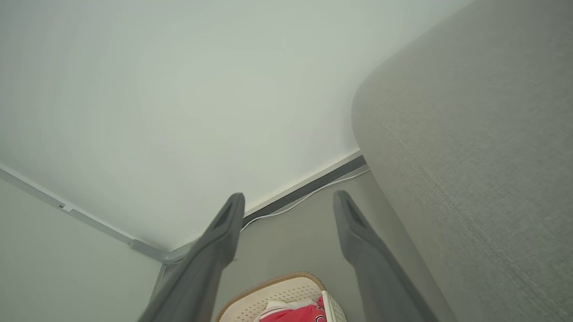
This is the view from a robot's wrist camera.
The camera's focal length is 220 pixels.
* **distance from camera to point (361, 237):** 3.1 in.
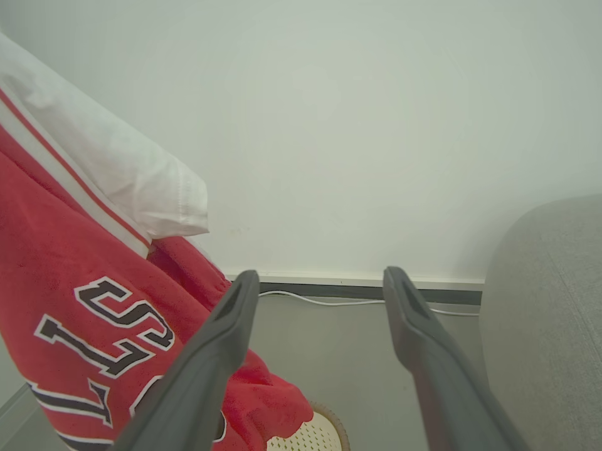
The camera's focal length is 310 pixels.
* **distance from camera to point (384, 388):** 22.4 in.
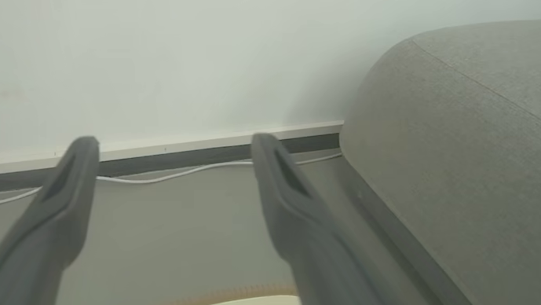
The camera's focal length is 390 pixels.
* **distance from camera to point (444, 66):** 22.0 in.
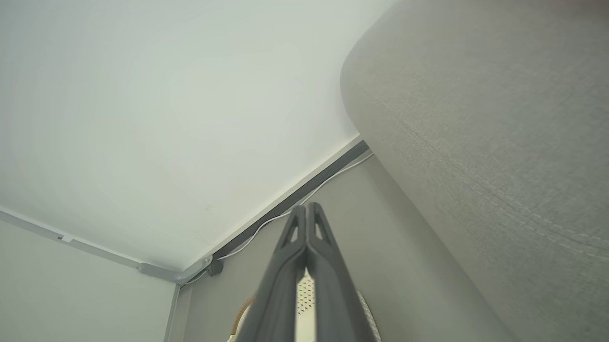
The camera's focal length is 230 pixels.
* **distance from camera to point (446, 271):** 17.7 in.
